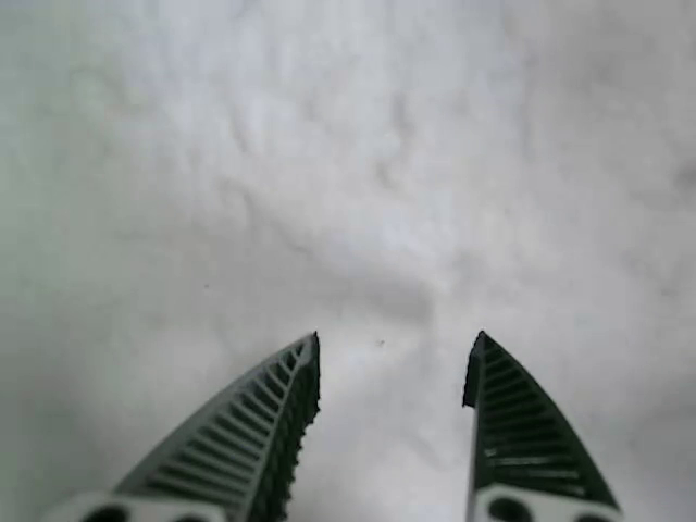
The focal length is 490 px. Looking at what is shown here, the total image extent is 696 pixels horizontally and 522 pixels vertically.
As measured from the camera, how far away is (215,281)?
144 millimetres

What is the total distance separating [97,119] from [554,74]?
0.401ft

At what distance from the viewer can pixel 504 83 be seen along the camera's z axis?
0.125 m

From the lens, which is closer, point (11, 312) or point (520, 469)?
point (520, 469)

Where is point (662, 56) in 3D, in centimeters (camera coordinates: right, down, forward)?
(7.7, -5.1, 12.0)

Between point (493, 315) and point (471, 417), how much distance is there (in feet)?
0.104

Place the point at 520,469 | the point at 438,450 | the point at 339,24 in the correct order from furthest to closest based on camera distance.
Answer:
the point at 438,450 > the point at 339,24 > the point at 520,469

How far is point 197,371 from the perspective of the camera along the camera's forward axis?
0.150 metres

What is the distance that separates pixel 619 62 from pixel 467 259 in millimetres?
61

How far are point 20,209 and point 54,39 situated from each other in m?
0.049

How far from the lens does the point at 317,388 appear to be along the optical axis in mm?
118

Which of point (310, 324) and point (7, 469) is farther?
point (7, 469)

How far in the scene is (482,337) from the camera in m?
0.118

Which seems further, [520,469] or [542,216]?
[542,216]

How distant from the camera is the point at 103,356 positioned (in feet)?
0.499

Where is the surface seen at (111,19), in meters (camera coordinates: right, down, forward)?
(-0.063, -0.065, 0.131)

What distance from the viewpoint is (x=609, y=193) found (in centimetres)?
12.8

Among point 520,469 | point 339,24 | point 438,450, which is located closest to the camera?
point 520,469

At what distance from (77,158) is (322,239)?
0.240 ft

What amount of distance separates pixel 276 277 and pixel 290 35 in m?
0.065

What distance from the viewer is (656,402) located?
13.9 cm

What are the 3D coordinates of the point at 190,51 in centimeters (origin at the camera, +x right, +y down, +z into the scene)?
(-4.2, -5.6, 13.1)

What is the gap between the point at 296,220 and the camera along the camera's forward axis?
13.8 centimetres
